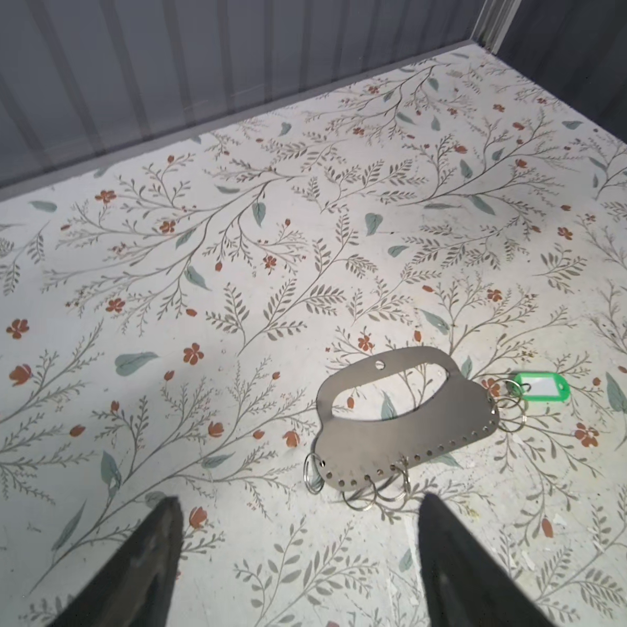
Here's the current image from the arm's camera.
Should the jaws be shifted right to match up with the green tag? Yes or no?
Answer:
Yes.
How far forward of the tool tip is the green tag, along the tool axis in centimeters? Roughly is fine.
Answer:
~17 centimeters.
